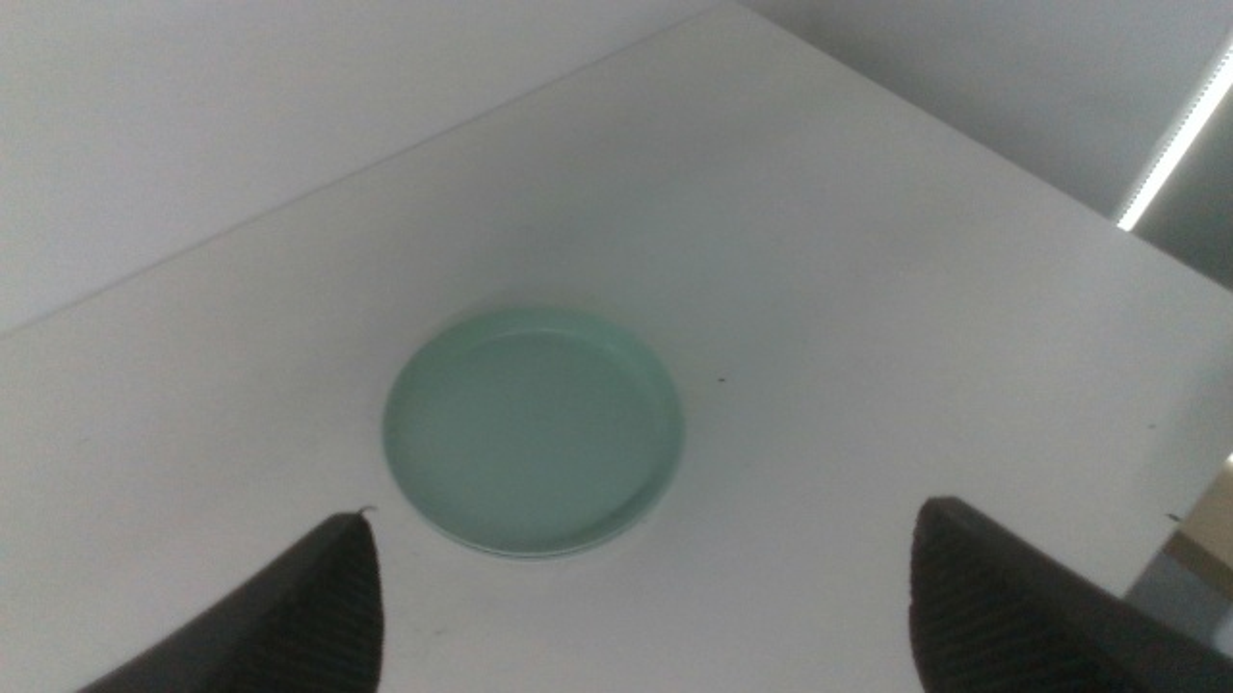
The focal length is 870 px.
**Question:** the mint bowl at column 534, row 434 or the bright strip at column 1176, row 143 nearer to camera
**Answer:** the mint bowl

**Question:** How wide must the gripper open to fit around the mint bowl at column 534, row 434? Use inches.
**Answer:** 7 in

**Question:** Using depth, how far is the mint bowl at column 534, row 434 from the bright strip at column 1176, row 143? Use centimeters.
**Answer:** 61 cm

